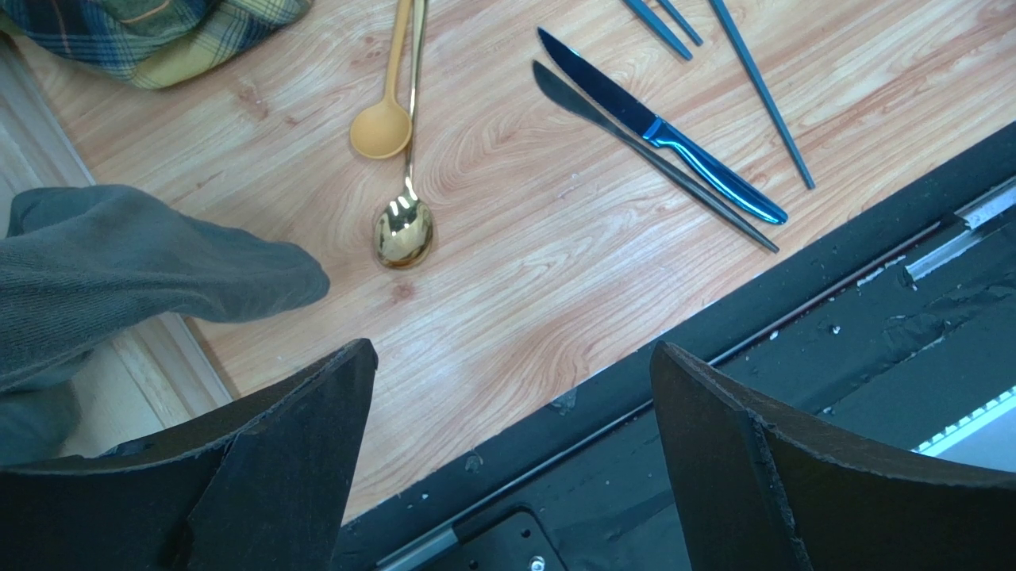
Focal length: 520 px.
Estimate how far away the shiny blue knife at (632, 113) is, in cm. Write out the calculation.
Actual span ≈ 20.3 cm
Edges: (544, 46), (779, 224)
Span in the image = √((779 − 544)² + (224 − 46)²) = 295 px
Depth = focal length × actual span ÷ span in the image = 520 × 20.3 ÷ 295 = 35.8 cm
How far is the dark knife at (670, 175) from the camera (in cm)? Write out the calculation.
Actual span ≈ 20.8 cm
Edges: (533, 72), (774, 252)
Span in the image = √((774 − 533)² + (252 − 72)²) = 301 px
Depth = focal length × actual span ÷ span in the image = 520 × 20.8 ÷ 301 = 35.9 cm
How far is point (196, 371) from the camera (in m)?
0.328
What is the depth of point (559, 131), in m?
0.358
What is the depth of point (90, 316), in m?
0.127
